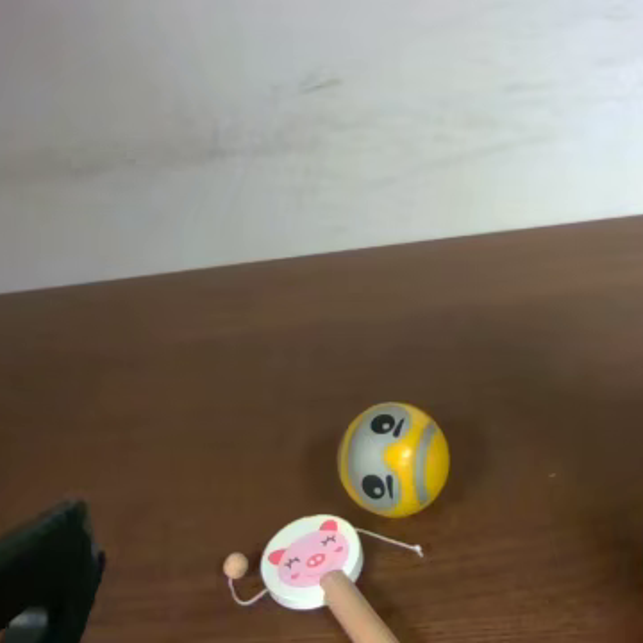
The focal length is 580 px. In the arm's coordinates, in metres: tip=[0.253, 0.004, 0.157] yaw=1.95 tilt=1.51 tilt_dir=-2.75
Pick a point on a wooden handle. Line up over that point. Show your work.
Wooden handle: pixel (343, 604)
Where the gripper would land: below the picture
Error right in the picture ≈ -0.034 m
Error up in the picture ≈ 0.094 m
Picture right, in the arm's axes = (cos(yaw), sin(yaw)) = (cos(1.95), sin(1.95)) = (-0.370, 0.929)
Picture up, in the arm's axes = (-sin(yaw), cos(yaw)) = (-0.929, -0.370)
Move = error right × picture right + error up × picture up = -0.034 × (-0.370, 0.929) + 0.094 × (-0.929, -0.370) = (-0.075, -0.066) m
New position = tip + move = (0.253, 0.004) + (-0.075, -0.066) = (0.178, -0.062) m
Distance to move = √((-0.075)² + (-0.066)²) = 0.100 m
Lined up before the move (within 0.02 m)? 0.100 ≥ 0.02, so no
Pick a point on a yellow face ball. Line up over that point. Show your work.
Yellow face ball: pixel (395, 445)
Where the gripper would land: below the picture
Error right in the picture ≈ -0.006 m
Error up in the picture ≈ 0.149 m
Picture right, in the arm's axes = (cos(yaw), sin(yaw)) = (cos(1.95), sin(1.95)) = (-0.370, 0.929)
Picture up, in the arm's axes = (-sin(yaw), cos(yaw)) = (-0.929, -0.370)
Move = error right × picture right + error up × picture up = -0.006 × (-0.370, 0.929) + 0.149 × (-0.929, -0.370) = (-0.136, -0.061) m
New position = tip + move = (0.253, 0.004) + (-0.136, -0.061) = (0.117, -0.057) m
Distance to move = √((-0.136)² + (-0.061)²) = 0.149 m
Lined up before the move (within 0.02 m)? 0.149 ≥ 0.02, so no
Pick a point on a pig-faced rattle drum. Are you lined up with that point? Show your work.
Pig-faced rattle drum: pixel (311, 561)
Where the gripper would land: below the picture
Error right in the picture ≈ -0.051 m
Error up in the picture ≈ 0.120 m
Picture right, in the arm's axes = (cos(yaw), sin(yaw)) = (cos(1.95), sin(1.95)) = (-0.370, 0.929)
Picture up, in the arm's axes = (-sin(yaw), cos(yaw)) = (-0.929, -0.370)
Move = error right × picture right + error up × picture up = -0.051 × (-0.370, 0.929) + 0.120 × (-0.929, -0.370) = (-0.093, -0.092) m
New position = tip + move = (0.253, 0.004) + (-0.093, -0.092) = (0.160, -0.088) m
Distance to move = √((-0.093)² + (-0.092)²) = 0.131 m
Lined up (within 0.02 m)? 0.131 ≥ 0.02, so no
